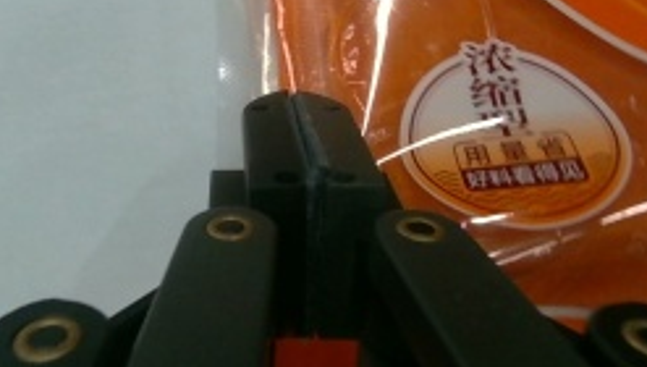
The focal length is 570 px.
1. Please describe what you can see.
I see my black gripper with its jaws together and brass-coloured rings at its joints, in front of an orange plastic packet with Chinese writing, with a plain pale surface to the left.
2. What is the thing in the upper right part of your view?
It's a glossy orange plastic packet with a rounded label printed with Chinese characters.
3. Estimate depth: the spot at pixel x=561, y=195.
approximately 3.8 inches
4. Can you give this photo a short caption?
My black gripper is held over the edge of a shiny orange packet on a pale surface.
